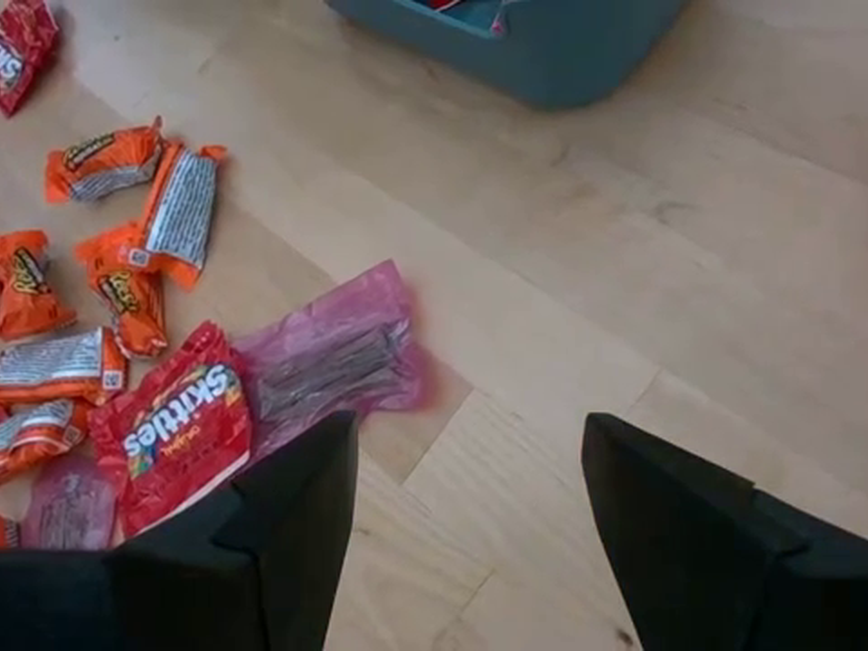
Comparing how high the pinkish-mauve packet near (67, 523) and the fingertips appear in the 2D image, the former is lower.
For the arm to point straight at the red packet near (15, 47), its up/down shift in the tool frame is 3.7 inches up.
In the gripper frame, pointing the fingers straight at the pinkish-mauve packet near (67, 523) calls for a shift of 6.8 inches to the left and 4.8 inches down.
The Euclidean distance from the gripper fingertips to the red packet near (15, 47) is 17.2 inches.
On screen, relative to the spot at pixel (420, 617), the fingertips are higher.
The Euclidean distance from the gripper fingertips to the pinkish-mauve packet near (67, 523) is 9.6 inches.
